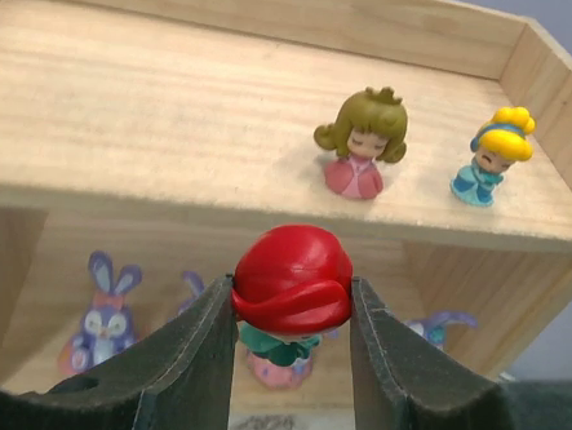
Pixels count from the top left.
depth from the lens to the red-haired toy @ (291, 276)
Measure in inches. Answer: 5.2 in
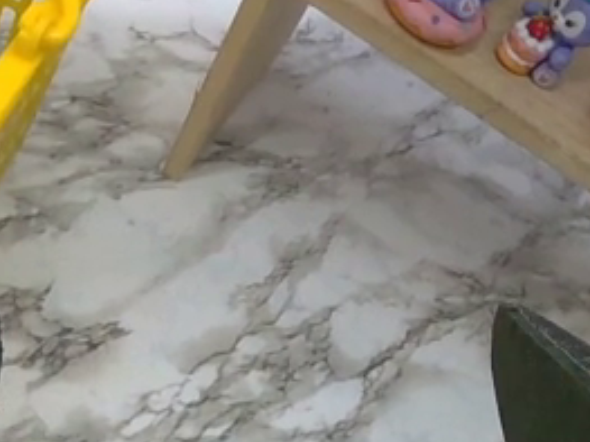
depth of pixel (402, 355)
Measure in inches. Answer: 24.9 in
